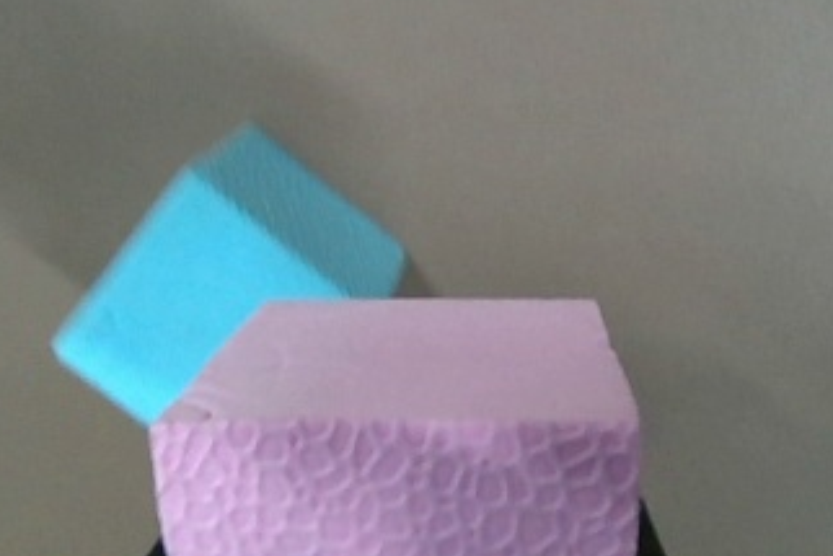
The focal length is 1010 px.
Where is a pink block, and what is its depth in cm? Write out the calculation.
Pixel: (402, 479)
Edge pixels: (169, 550), (635, 550)
Apparent span = 635 - 169 = 466 px
Real span ≈ 5.7 cm
Distance = focal length · real span / apparent span = 1010 · 5.7 / 466 = 12.4 cm
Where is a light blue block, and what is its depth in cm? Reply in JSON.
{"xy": [247, 231], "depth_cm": 23.7}
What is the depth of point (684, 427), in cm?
30.8
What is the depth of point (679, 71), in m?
0.281
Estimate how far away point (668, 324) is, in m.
0.300
